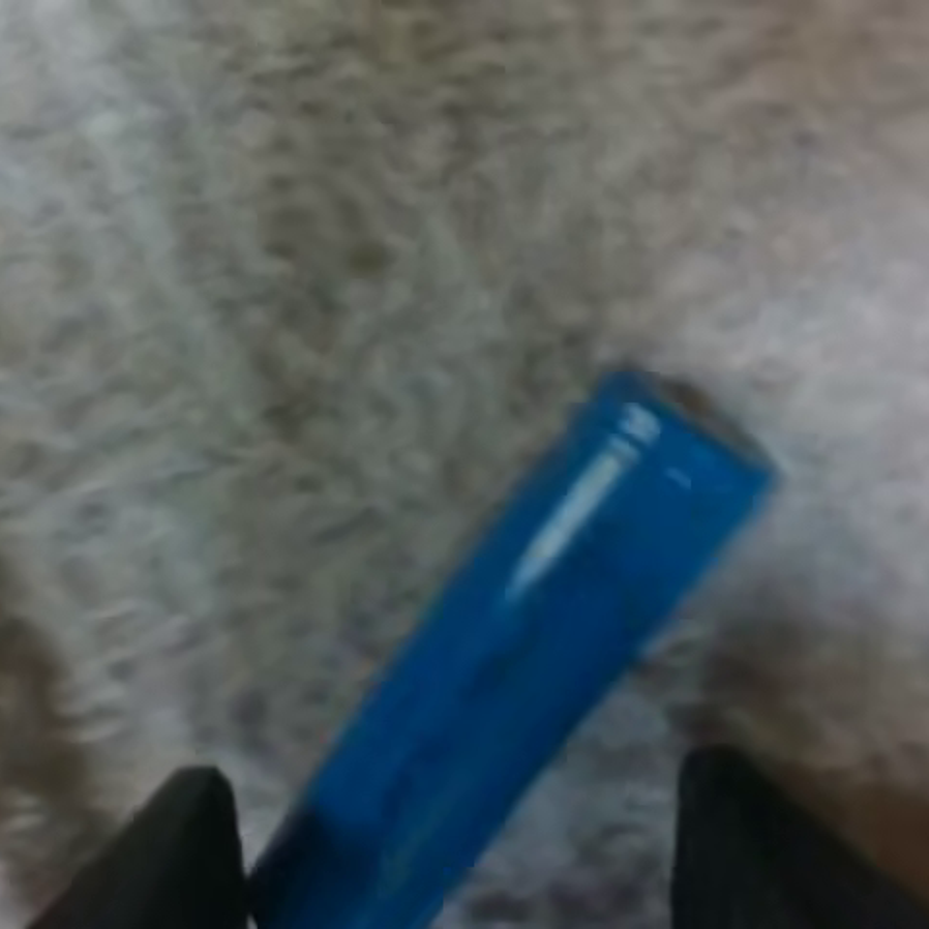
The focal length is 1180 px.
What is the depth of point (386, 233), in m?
0.110
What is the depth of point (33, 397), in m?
0.121
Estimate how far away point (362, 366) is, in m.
0.114
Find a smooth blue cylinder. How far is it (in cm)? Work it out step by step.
Pixel: (624, 513)
Opposite edges: (426, 620), (569, 731)
Apparent size = sqrt((569 - 426)^2 + (731 - 620)^2) = 181 px
Actual size ≈ 1.6 cm
Distance = focal length * actual size / apparent size = 1180 * 1.6 / 181 = 10.4 cm
